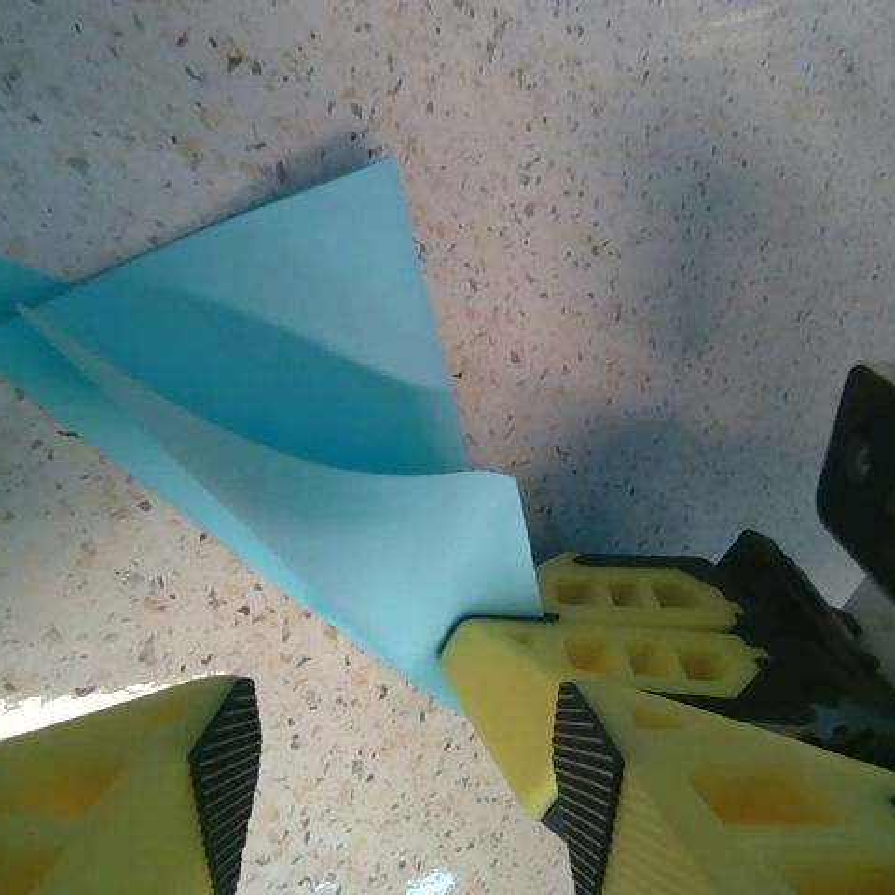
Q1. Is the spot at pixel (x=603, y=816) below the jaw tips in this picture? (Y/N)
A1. Y.

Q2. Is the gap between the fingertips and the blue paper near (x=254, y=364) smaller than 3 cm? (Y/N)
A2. N.

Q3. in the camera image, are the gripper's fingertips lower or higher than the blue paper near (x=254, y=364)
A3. Lower.

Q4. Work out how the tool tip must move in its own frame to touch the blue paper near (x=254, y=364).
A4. Left: 2.8 cm, up: 2.6 cm, forward: 5.6 cm.

